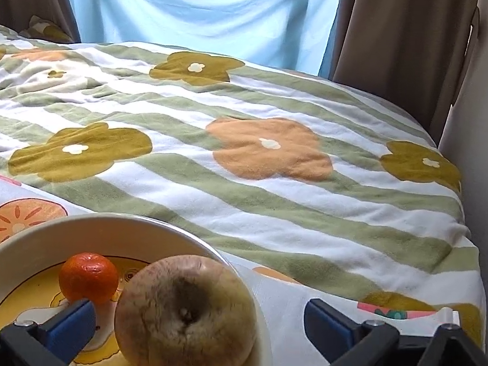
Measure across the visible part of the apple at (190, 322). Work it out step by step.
True span ≈ 6.8 cm
Edges: (114, 322), (256, 322)
Apparent span = 256 - 114 = 142 px
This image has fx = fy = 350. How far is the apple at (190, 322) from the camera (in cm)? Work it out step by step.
Depth = focal length · true span / apparent span = 350 · 6.8 / 142 = 16.8 cm
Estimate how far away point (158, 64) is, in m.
1.052
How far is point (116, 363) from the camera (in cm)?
19.2
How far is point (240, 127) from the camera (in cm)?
77.3
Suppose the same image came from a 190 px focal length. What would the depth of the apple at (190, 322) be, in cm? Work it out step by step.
Depth = focal length · true span / apparent span = 190 · 6.8 / 142 = 9.1 cm
